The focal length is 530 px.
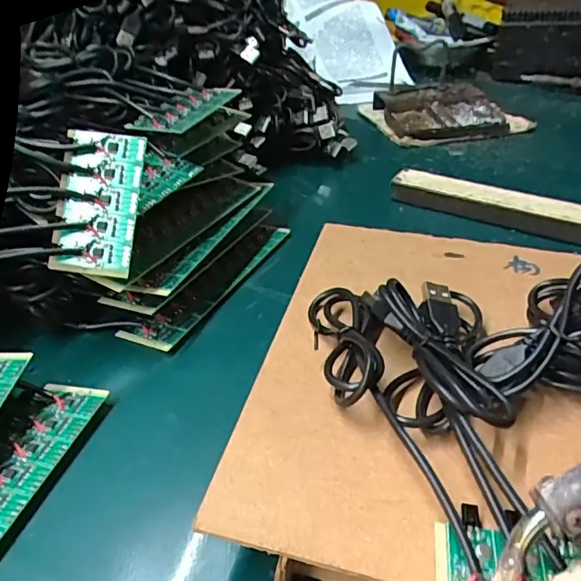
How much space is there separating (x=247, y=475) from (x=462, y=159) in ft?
1.34

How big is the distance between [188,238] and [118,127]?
82mm

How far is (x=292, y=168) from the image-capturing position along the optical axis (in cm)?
47.8

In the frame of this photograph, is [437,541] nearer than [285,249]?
Yes

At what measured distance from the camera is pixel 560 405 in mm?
211

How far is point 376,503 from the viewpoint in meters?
0.18

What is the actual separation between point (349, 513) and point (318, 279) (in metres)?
0.13

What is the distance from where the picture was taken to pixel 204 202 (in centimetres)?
34.6

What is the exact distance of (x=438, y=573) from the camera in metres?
0.16

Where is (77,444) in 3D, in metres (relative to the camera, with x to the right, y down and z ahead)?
(-0.097, 0.070, 0.242)

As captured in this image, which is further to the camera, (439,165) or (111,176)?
(439,165)

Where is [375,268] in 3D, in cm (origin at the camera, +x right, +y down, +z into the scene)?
(4.7, -1.2, 29.4)

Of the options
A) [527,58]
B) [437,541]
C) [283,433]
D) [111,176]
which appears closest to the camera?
[437,541]

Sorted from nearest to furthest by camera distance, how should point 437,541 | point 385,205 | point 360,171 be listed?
point 437,541 → point 385,205 → point 360,171

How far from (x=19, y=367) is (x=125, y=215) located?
87 millimetres

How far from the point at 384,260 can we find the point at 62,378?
0.18 metres

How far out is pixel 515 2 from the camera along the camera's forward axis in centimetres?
63.5

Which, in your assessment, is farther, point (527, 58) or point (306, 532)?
point (527, 58)

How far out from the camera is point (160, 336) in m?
0.29

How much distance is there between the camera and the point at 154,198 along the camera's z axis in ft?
0.95

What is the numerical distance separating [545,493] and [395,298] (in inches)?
3.95

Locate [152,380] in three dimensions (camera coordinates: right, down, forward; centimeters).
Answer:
(-7.0, 4.6, 27.0)

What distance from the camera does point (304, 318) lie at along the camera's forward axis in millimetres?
255
